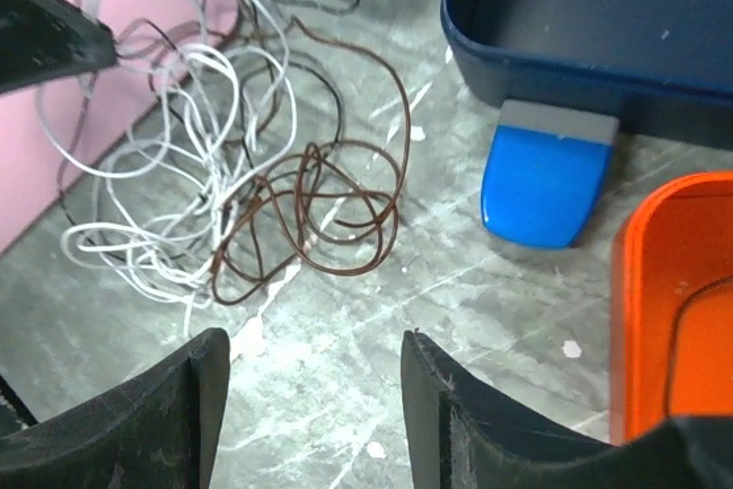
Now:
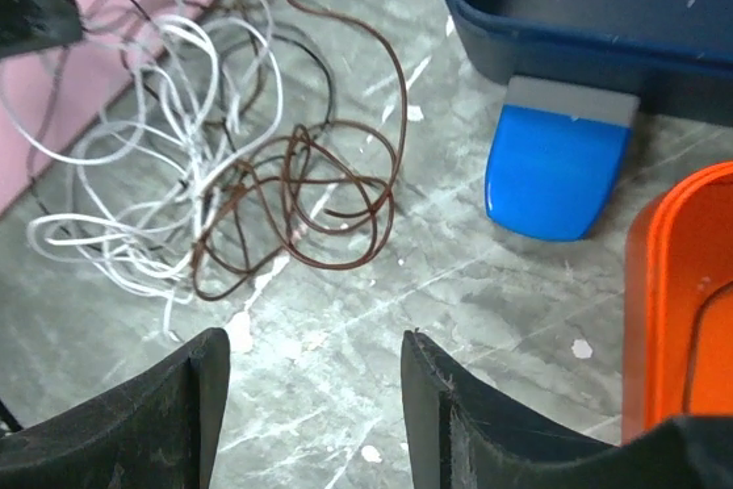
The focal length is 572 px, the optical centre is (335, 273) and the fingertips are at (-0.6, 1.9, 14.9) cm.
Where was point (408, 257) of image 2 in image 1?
[411, 265]
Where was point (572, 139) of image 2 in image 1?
[558, 156]
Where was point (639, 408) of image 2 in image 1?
[622, 403]
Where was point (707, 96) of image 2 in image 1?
[681, 118]
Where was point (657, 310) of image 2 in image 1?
[634, 310]
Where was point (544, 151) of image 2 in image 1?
[534, 167]
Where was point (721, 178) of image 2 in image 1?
[690, 188]
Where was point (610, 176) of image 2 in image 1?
[594, 190]
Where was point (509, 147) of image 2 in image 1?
[502, 164]
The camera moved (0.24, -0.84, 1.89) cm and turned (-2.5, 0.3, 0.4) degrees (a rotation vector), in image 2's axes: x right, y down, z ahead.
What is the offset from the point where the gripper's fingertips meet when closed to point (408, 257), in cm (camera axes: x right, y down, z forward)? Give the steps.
Match in image 1: (411, 265)
Lens distortion: small
With the camera's turn undone = (411, 265) rotated by (2.5, -0.3, -0.4) degrees = (408, 239)
Disparity in y = 239 - 257 = -18 px
Pixels from centre = 239 - 273 = -34 px
Depth = (focal length × move down - pixels from centre × move ahead) / disparity = (572 × (-0.84) - (-34) × 1.89) / (-18) = (-480.48 - (-64.26)) / (-18) = -416.22 / (-18) = 23.1 cm
Right of the camera = (x - centre x) × depth / focal length = (408 - 335) × 23.1 / 572 = 2.9 cm
Down from the camera = (y - centre y) × depth / focal length = (257 - 273) × 23.1 / 572 = -0.6 cm
From the fingertips = (right, down, depth) - fingertips = (2.9, -0.6, 23.1) - (-0.6, 1.9, 14.9) = (3.5, -2.5, 8.2) cm
Would the fingertips close on that exact spot? no
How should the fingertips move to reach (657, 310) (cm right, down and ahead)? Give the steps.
Match in image 1: (634, 310)
Lens distortion: small
With the camera's turn undone = (634, 310) rotated by (2.5, -0.3, -0.4) degrees = (630, 283)
Disparity in x = 630 - 657 = -27 px
Pixels from centre = 630 - 335 = 295 px
Depth = (focal length × move right - pixels from centre × move ahead) / disparity = (572 × 0.24 - 295 × 1.89) / (-27) = (137.28 - 557.55) / (-27) = -420.27 / (-27) = 15.6 cm
Right of the camera = (x - centre x) × depth / focal length = (657 - 335) × 15.6 / 572 = 8.8 cm
Down from the camera = (y - centre y) × depth / focal length = (310 - 273) × 15.6 / 572 = 1.0 cm
From the fingertips = (right, down, depth) - fingertips = (8.8, 1.0, 15.6) - (-0.6, 1.9, 14.9) = (9.4, -0.9, 0.7) cm
Would the fingertips close on that exact spot? no
